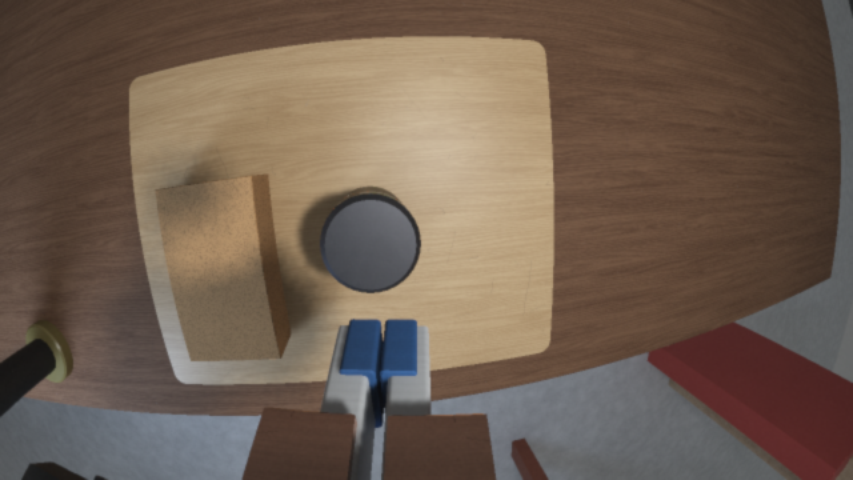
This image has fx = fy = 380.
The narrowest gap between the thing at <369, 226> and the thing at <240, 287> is 61 mm.
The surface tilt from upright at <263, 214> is 0°.
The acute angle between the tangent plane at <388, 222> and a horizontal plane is 0°.
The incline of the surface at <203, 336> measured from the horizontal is 0°.
